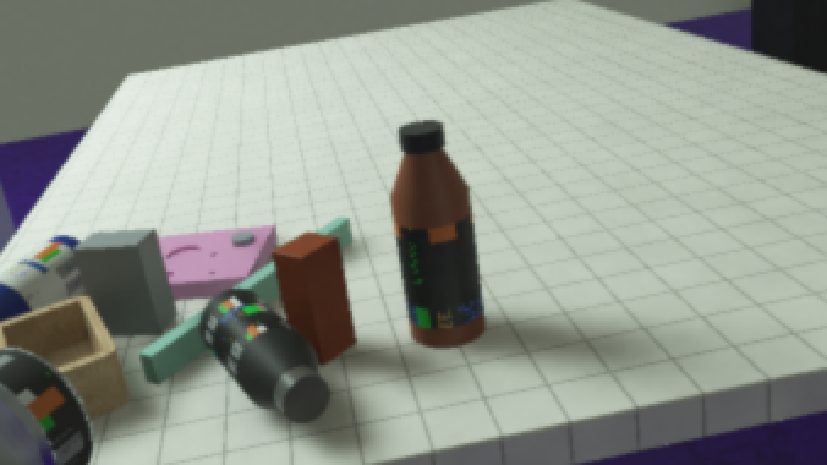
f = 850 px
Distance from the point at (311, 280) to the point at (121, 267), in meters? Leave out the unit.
0.17

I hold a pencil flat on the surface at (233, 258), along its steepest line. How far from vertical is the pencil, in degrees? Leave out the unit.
88

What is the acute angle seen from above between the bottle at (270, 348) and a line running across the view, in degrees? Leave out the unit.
58

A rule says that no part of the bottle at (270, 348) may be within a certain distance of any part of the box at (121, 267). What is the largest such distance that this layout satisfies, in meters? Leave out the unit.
0.07

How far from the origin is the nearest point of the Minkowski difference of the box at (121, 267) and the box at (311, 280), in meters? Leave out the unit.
0.12

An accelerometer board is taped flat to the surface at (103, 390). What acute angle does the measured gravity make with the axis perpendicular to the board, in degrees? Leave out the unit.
90

